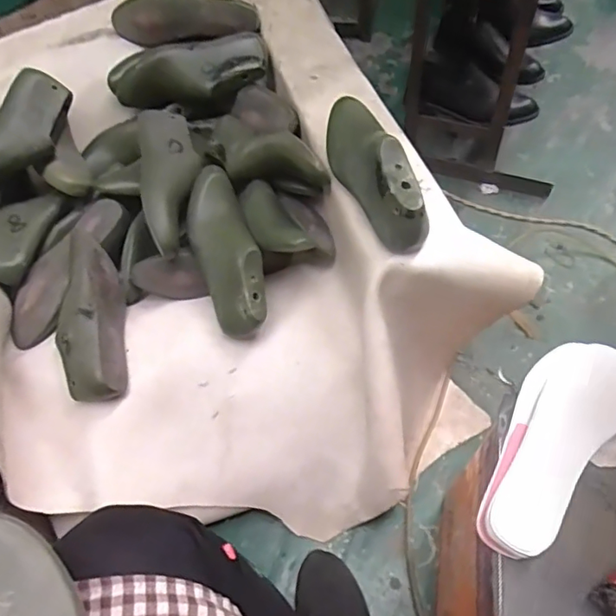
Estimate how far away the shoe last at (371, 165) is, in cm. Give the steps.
Edge pixels: (331, 108), (424, 241)
Physical size: about 21.2 cm
Size in the image = sqrt((424 - 331)^2 + (241 - 108)^2) = 162 px
Focal length: about 540 px
Distance = focal length * physical size / size in the image = 540 * 21.2 / 162 = 70.7 cm
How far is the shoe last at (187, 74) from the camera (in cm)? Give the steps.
Edge pixels: (111, 90), (267, 66)
Physical size: about 27.6 cm
Size in the image = sqrt((267 - 111)^2 + (90 - 66)^2) = 158 px
Distance = focal length * physical size / size in the image = 540 * 27.6 / 158 = 94.3 cm
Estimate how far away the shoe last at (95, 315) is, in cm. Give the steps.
Edge pixels: (87, 231), (93, 402)
Physical size: about 24.4 cm
Size in the image = sqrt((93 - 87)^2 + (402 - 231)^2) = 171 px
Distance = focal length * physical size / size in the image = 540 * 24.4 / 171 = 77.1 cm
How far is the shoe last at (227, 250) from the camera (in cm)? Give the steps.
Edge pixels: (199, 174), (255, 330)
Physical size: about 24.6 cm
Size in the image = sqrt((255 - 199)^2 + (330 - 174)^2) = 166 px
Distance = focal length * physical size / size in the image = 540 * 24.6 / 166 = 80.0 cm
